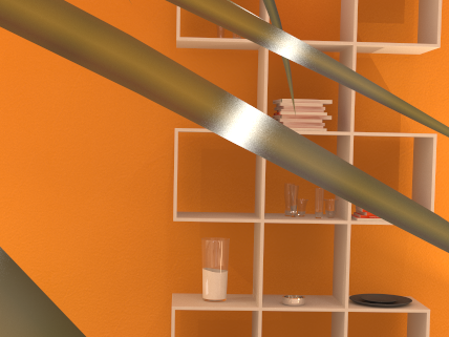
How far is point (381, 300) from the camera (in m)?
4.383
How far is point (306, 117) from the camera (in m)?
4.301
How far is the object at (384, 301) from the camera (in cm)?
439.1
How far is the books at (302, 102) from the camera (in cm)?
430.4
